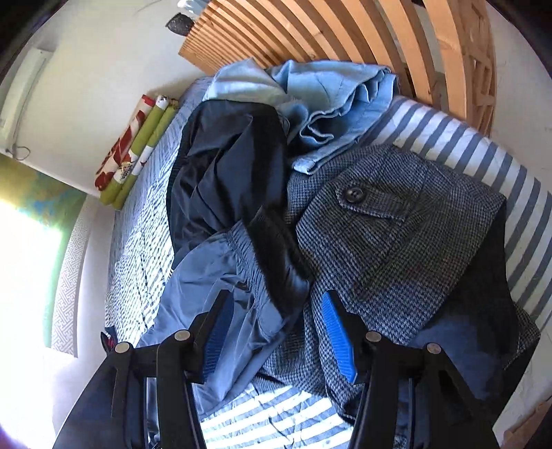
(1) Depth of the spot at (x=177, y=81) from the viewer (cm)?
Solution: About 114 cm
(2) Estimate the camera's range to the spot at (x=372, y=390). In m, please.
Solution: About 0.04 m
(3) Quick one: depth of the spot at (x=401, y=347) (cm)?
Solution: About 6 cm
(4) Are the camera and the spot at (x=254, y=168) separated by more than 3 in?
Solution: Yep
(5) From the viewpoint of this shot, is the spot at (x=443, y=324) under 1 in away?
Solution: Nope
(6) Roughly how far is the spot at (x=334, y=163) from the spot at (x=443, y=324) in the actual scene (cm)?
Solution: About 14 cm
